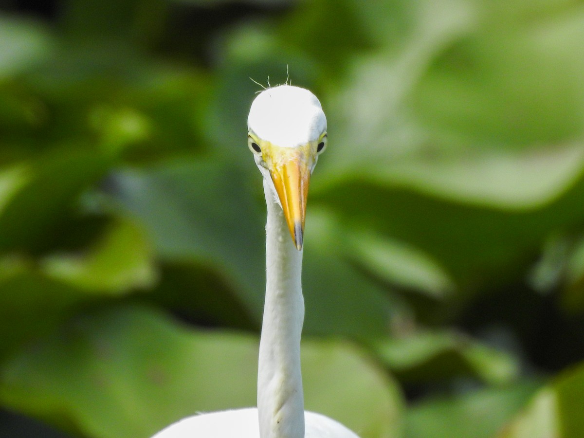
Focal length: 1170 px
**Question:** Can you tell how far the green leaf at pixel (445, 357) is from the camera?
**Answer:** about 73.9 cm

